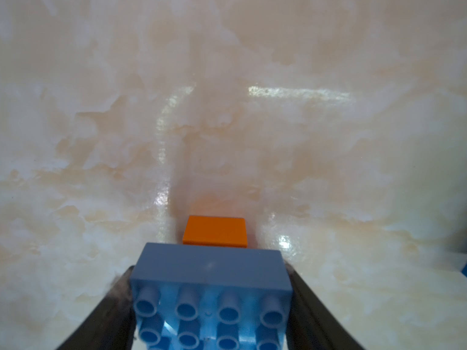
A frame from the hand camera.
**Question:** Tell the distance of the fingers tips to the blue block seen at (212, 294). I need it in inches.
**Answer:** 0.9

